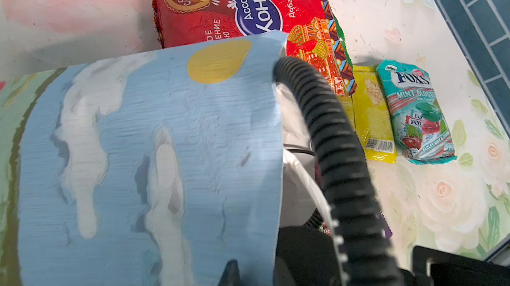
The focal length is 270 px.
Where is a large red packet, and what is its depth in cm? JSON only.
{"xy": [207, 7], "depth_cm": 31.1}
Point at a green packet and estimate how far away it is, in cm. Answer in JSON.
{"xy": [421, 130], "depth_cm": 38.9}
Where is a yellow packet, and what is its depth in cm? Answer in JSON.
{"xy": [368, 101], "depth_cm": 39.7}
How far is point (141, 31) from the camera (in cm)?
35.8
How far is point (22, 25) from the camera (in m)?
0.319
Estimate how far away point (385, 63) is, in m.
0.420
